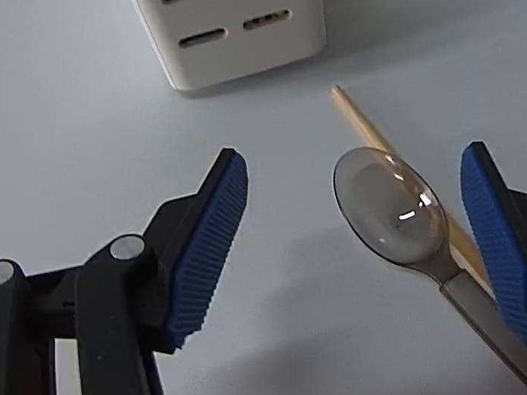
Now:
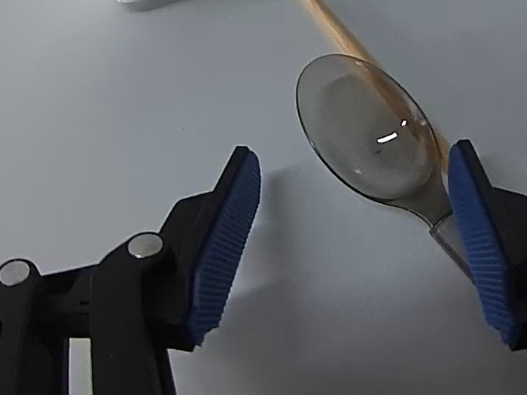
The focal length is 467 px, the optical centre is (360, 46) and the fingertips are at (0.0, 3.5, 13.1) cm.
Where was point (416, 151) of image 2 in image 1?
[430, 226]
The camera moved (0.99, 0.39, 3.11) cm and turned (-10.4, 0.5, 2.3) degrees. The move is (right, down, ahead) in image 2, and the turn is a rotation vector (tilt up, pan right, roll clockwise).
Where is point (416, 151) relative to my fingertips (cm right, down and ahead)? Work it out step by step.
Match in image 1: (430, 226)
Lens distortion: too large to triangulate
Depth by eye ≈ 14.6 cm
Right of the camera = (x - centre x) × depth / focal length = (416 - 360) × 14.6 / 467 = 1.8 cm
Down from the camera = (y - centre y) × depth / focal length = (151 - 46) × 14.6 / 467 = 3.3 cm
From the fingertips = (right, down, depth) - fingertips = (1.8, 3.3, 14.6) - (0.0, 3.5, 13.1) = (1.8, -0.2, 1.5) cm
Is that point where the fingertips would close? maybe
